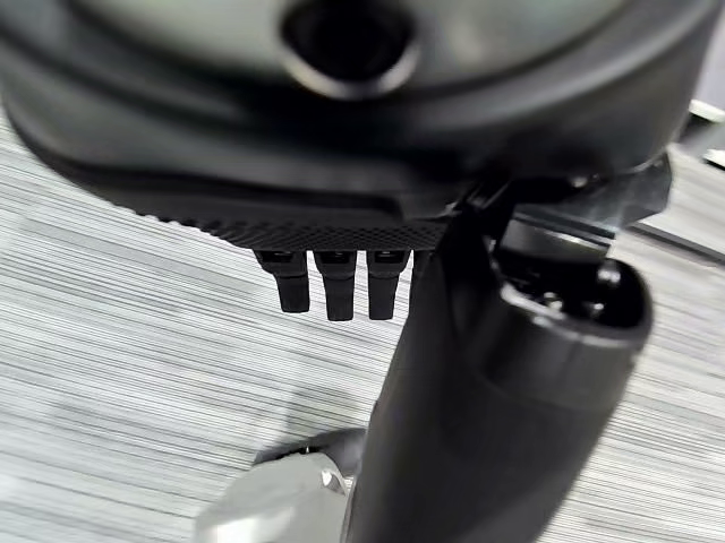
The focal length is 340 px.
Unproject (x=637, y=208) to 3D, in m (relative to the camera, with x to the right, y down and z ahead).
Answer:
(0.049, -0.014, 0.065)

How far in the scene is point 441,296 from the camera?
0.069m

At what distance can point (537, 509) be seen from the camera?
2.90 inches

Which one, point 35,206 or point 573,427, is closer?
point 573,427

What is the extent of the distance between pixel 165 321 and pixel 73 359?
0.148 metres

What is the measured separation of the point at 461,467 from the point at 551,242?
0.048 m

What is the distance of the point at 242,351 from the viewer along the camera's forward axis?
59.0 cm

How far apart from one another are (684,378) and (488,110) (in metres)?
0.999

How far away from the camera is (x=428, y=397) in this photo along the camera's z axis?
73mm

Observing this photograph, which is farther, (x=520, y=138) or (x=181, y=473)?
(x=181, y=473)

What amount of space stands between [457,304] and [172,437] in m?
0.652

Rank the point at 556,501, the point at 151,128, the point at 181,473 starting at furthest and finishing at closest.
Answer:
the point at 181,473
the point at 556,501
the point at 151,128

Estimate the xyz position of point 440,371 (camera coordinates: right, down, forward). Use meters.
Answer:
(0.013, 0.018, 0.070)

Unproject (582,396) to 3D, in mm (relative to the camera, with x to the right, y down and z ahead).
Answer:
(35, 19, 59)

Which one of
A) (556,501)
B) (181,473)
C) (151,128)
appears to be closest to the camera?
(151,128)

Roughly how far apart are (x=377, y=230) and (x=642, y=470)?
2.978 feet

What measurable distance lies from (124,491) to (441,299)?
70.7 centimetres

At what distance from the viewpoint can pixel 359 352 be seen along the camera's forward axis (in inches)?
24.77

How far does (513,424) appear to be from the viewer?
0.063m

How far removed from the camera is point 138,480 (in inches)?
21.43

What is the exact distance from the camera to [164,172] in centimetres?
5.8

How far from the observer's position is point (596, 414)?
0.062 meters

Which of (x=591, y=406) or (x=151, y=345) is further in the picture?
(x=151, y=345)
